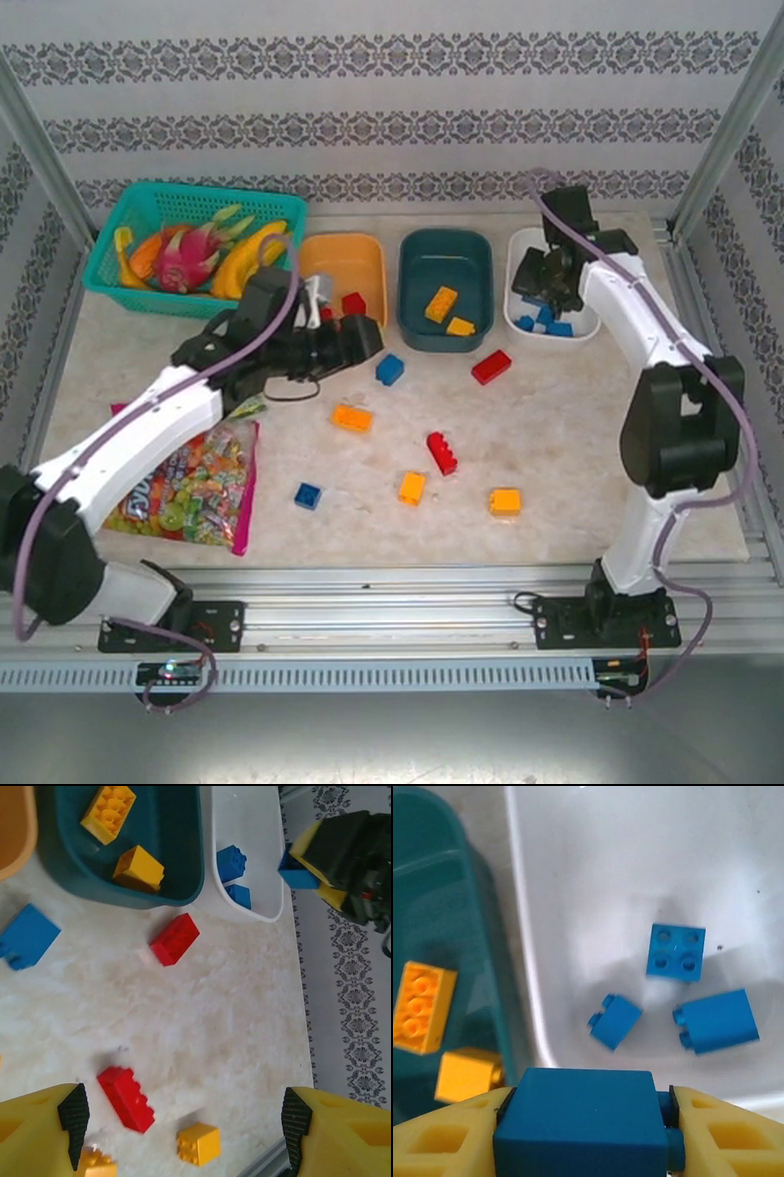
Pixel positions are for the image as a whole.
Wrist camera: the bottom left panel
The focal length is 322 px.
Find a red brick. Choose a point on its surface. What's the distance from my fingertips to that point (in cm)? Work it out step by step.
Where the fingertips would meet: at (185, 1101), depth ≈ 9.4 cm
Red brick: at (127, 1097), depth ≈ 29.5 cm
Ahead = object depth - fingertip depth = 29.5 - 9.4 = 20.1 cm
Right of the fingertips ≈ -5.2 cm
Down from the fingertips ≈ 7.0 cm
Total distance = √(ahead² + right² + down²) = √(20.1² + (-5.2)² + 7.0²) = 21.9 cm
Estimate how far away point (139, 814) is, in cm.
37.2
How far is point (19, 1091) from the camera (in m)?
0.26
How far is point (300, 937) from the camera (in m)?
0.72
